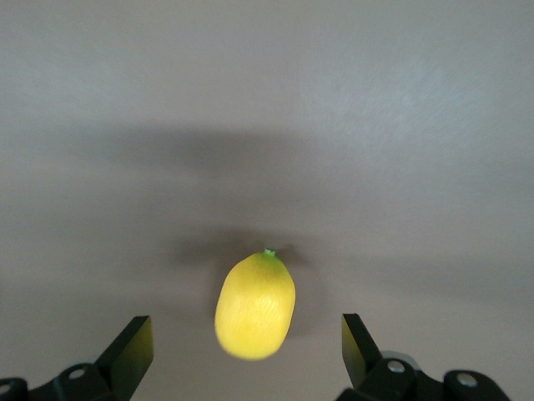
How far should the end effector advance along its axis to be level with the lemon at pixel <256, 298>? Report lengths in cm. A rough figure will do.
Approximately 7 centimetres.

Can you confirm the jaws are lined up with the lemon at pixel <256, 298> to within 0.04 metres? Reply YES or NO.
YES

